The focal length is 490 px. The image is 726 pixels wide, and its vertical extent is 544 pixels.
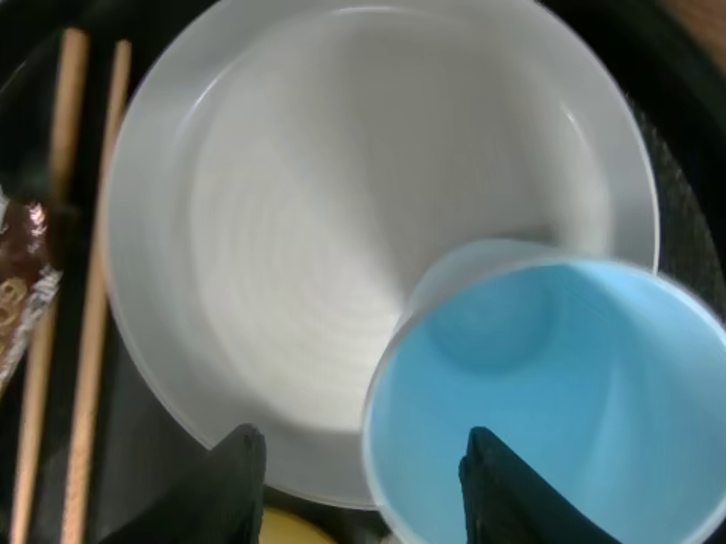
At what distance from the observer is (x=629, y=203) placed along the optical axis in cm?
15.7

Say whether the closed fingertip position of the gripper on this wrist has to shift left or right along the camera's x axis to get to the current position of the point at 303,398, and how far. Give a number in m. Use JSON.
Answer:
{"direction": "left", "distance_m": 0.023}

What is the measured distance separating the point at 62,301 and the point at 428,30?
176 mm

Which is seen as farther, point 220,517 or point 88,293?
point 88,293

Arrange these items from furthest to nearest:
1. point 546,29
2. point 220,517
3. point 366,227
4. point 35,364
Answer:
1. point 35,364
2. point 366,227
3. point 546,29
4. point 220,517

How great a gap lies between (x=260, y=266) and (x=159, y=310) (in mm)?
42

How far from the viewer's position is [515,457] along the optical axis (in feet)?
0.259

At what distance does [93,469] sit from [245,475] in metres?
0.180

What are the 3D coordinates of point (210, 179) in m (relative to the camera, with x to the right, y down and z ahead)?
(-0.057, -0.035, 0.183)

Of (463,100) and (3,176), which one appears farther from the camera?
(3,176)

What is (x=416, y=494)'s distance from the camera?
0.368 feet

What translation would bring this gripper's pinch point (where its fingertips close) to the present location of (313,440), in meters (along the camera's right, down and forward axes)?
(-0.019, 0.033, 0.102)

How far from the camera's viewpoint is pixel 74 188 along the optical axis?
0.622ft

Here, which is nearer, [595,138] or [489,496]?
[489,496]

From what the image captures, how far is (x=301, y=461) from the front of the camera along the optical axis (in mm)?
193

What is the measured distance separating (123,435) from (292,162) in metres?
0.142

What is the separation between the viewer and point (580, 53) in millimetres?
145

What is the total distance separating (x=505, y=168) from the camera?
6.62 inches

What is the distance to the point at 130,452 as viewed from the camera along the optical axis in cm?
21.6

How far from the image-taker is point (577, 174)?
0.163 metres

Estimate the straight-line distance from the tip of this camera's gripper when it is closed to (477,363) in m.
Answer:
0.096

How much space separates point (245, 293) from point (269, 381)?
0.037m

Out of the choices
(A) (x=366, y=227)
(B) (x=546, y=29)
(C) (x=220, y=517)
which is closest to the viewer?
(C) (x=220, y=517)

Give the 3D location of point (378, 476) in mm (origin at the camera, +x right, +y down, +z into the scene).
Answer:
(3, 42, 101)

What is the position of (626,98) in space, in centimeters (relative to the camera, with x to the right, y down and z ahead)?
(8.5, -5.6, 15.8)

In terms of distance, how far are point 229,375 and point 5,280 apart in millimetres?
89

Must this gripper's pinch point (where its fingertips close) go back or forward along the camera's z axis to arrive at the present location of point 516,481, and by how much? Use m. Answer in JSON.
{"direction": "back", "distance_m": 0.025}
